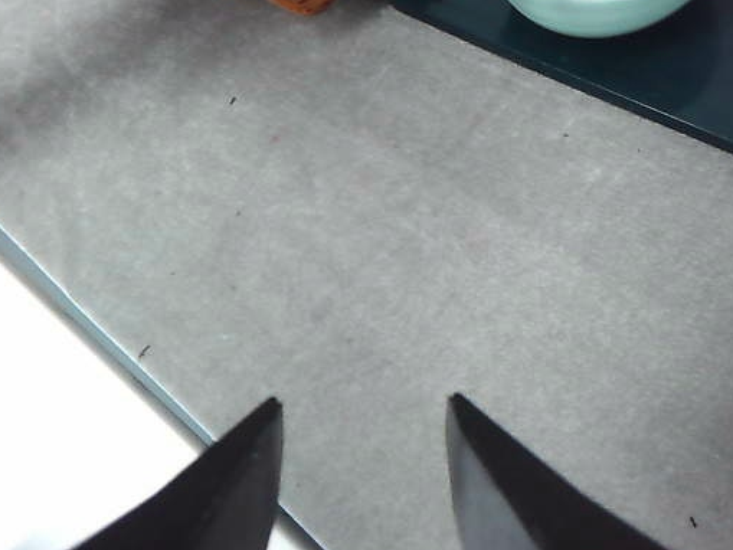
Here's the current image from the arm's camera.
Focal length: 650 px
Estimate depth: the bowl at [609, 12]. 28.0 centimetres
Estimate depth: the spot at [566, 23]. 29.7 centimetres
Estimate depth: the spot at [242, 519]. 9.4 centimetres
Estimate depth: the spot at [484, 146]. 33.4 centimetres
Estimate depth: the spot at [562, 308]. 29.7 centimetres
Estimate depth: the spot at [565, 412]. 28.4 centimetres
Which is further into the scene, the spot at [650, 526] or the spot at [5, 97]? the spot at [5, 97]
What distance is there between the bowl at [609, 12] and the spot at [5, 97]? 40.3 centimetres
